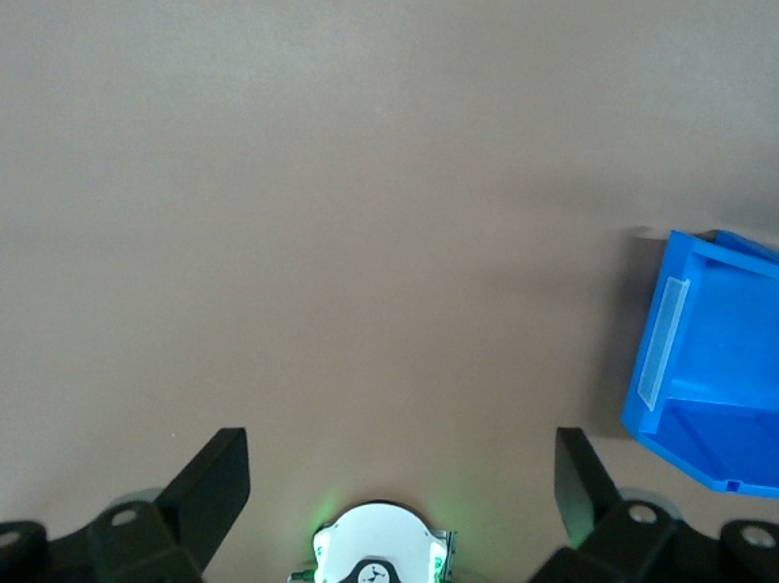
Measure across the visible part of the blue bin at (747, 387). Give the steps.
Physical size ≈ 25.6 cm
Edges: (738, 491), (767, 248)
Size in pixels = sqrt((767 - 738)^2 + (491 - 248)^2) = 245 px
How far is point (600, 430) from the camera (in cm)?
68.5
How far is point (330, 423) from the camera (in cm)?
69.6
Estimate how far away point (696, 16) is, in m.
0.535
